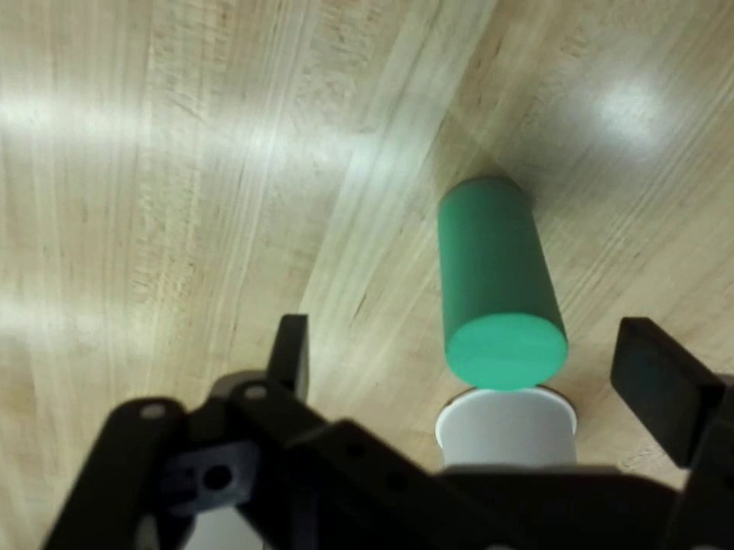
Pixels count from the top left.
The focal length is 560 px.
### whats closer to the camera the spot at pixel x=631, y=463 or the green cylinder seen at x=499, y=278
The green cylinder seen at x=499, y=278 is closer to the camera.

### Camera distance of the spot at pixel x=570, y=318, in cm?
I'd say 27.8 cm.

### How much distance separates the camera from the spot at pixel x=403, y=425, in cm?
The camera is 34.7 cm from the spot at pixel x=403, y=425.

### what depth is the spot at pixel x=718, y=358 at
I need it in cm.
Estimated at 28.6 cm.

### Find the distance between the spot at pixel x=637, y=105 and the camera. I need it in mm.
Its depth is about 207 mm.

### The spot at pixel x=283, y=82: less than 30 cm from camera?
Yes.

